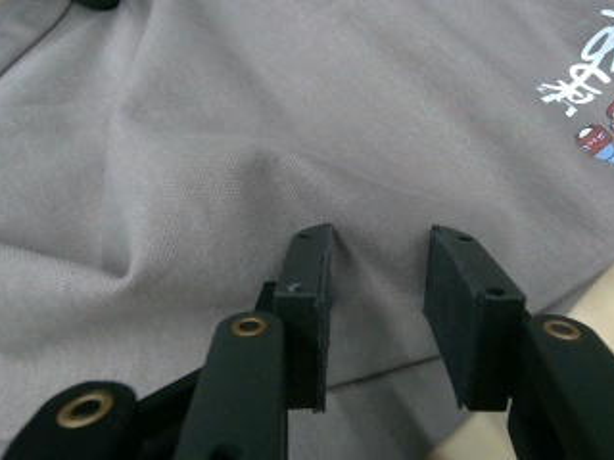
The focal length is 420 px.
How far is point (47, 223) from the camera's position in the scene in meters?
0.119

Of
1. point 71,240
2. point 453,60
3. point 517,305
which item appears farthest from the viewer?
point 453,60

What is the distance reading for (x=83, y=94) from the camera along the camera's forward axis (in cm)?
14.7

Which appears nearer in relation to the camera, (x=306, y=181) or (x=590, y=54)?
(x=306, y=181)

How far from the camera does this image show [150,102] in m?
0.135

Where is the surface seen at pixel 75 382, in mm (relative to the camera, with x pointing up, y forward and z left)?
(-35, 99, 53)

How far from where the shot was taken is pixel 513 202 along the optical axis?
11.0 cm

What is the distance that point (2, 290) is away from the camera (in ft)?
0.330

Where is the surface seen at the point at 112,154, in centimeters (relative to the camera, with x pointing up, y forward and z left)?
(2.2, 12.8, 5.7)

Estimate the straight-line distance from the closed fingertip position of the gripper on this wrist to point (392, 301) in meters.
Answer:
0.015

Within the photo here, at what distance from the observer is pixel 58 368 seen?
3.93 inches

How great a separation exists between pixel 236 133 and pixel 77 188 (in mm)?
48

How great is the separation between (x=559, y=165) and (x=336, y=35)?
3.51 inches

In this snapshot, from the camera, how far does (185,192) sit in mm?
103

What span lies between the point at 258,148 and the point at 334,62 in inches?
2.19

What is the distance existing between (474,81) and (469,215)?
0.170ft

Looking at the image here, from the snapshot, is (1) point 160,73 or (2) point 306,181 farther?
(1) point 160,73

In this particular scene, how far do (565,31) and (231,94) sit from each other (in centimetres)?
11.9

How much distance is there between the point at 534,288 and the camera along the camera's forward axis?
0.315ft

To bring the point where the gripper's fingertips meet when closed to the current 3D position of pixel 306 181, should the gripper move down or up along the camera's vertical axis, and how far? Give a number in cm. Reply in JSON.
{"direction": "up", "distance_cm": 1.9}

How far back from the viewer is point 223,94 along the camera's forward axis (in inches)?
5.43

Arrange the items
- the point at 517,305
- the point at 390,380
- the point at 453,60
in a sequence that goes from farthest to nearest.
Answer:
the point at 453,60 → the point at 390,380 → the point at 517,305

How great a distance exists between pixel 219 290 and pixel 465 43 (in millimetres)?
118

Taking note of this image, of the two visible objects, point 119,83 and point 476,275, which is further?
point 119,83

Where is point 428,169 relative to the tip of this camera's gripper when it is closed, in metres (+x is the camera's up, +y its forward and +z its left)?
(0.024, 0.007, -0.018)

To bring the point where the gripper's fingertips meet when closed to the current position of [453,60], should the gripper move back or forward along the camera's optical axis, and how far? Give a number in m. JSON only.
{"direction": "forward", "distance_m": 0.027}

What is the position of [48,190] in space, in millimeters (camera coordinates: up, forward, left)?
(11, 124, 73)
